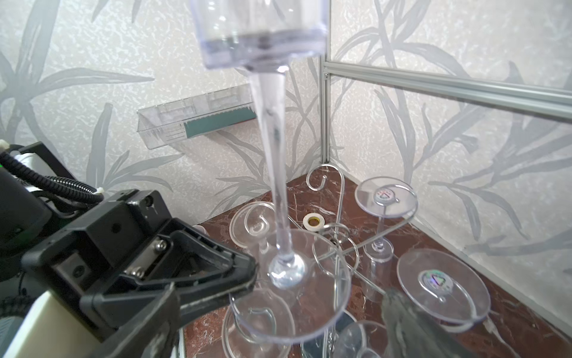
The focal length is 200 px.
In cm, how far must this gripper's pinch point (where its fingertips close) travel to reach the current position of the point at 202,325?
53.8

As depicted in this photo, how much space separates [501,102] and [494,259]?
370 millimetres

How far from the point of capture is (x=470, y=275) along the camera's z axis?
0.644 feet

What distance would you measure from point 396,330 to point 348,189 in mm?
756

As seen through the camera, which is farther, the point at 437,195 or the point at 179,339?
the point at 437,195

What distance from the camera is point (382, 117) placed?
2.121 feet

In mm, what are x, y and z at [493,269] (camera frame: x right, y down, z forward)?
(547, 211, 510)

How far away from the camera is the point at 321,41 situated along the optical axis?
6.2cm

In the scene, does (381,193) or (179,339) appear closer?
(381,193)

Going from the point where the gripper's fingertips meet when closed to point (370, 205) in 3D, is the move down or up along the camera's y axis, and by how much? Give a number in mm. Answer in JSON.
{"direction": "up", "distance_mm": 21}

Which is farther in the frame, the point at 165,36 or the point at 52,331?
the point at 165,36

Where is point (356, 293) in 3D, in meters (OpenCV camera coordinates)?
(0.199, 0.268, 0.510)

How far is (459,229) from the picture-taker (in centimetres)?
55.3

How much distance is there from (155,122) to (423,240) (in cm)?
87.0

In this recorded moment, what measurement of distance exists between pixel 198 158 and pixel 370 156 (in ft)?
2.092

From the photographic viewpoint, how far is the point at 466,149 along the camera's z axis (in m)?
0.474

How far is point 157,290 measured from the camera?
0.363 feet

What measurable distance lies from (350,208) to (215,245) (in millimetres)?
663

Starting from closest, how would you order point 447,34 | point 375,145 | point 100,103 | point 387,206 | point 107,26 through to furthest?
1. point 387,206
2. point 447,34
3. point 107,26
4. point 100,103
5. point 375,145

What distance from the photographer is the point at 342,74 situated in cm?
68.5

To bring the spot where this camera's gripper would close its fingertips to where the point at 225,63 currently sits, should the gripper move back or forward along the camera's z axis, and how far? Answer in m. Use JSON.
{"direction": "back", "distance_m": 0.032}

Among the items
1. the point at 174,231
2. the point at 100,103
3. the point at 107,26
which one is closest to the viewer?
the point at 174,231

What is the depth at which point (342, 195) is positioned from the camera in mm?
762

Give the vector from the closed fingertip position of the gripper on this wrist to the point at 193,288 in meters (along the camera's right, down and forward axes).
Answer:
(-0.046, 0.006, 0.018)

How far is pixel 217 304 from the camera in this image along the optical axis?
0.379 feet

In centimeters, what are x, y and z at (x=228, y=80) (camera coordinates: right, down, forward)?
(-16.4, -30.6, 66.1)

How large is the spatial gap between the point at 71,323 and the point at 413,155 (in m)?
0.725
